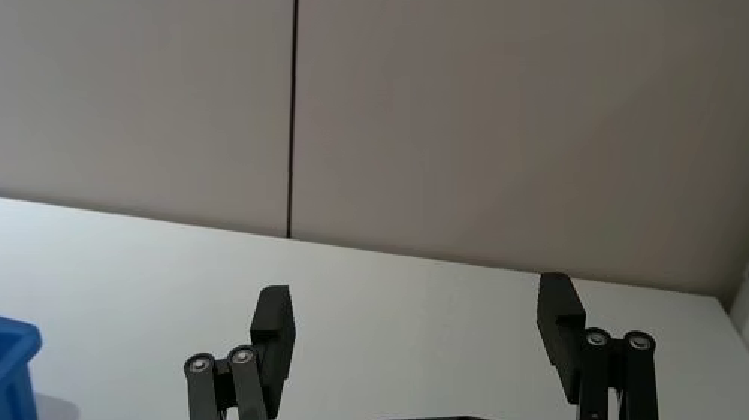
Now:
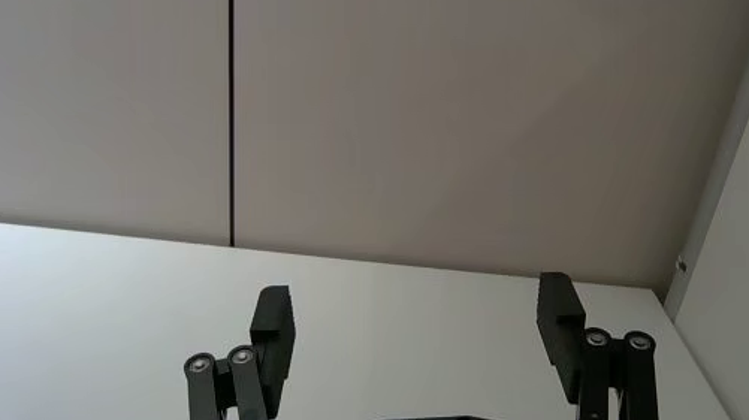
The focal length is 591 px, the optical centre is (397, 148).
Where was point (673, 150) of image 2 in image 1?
[745, 154]
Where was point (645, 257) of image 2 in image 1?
[710, 264]
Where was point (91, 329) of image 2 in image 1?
[155, 316]
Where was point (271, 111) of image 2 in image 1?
[330, 105]
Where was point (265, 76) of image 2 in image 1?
[325, 71]
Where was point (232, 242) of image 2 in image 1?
[289, 234]
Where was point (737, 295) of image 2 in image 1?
out of view
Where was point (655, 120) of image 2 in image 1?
[727, 122]
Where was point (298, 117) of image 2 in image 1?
[357, 112]
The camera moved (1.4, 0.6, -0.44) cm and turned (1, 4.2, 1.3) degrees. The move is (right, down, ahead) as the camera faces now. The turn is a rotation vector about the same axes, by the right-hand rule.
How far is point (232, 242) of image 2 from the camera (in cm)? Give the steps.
Same point in image 1: (289, 234)
Lens distortion: small
Corrected for the turn = (289, 234) rotated by (-1, -4.2, -1.3) degrees = (245, 249)
Parallax in x = 245 - 232 = 13 px
Pixels from centre = 245 - 397 = -152 px
Depth = (focal length × move right - pixels from centre × move ahead) / parallax = (591 × 1.4 - (-152) × (-0.44)) / 13 = (827.4 - 66.88) / 13 = 760.52 / 13 = 58.5 cm
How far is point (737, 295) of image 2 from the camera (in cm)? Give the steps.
Same point in image 1: out of view, so can't triangulate
Depth ≈ 44.8 cm
